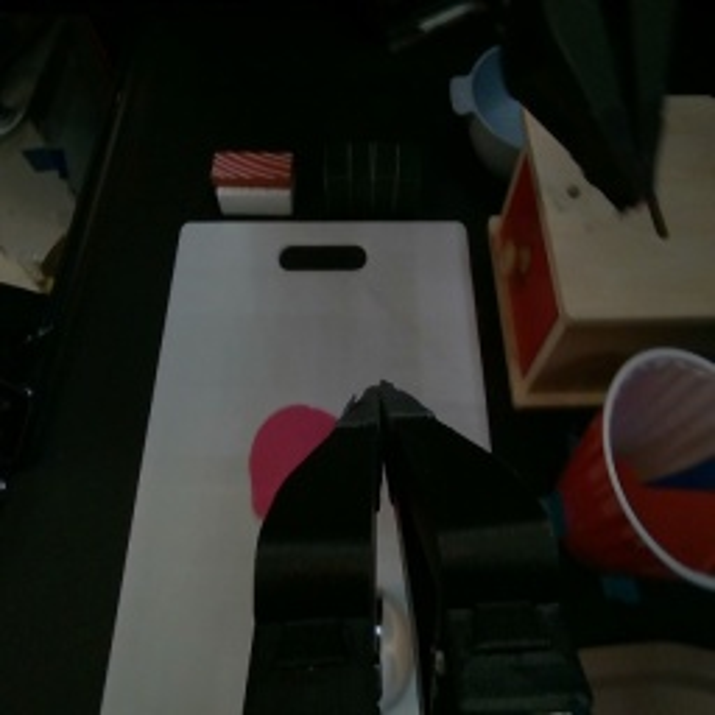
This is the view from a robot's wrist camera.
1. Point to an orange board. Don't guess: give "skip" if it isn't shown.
skip
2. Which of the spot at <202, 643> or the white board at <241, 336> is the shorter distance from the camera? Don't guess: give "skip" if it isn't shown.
the spot at <202, 643>
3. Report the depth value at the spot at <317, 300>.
roughly 382 millimeters
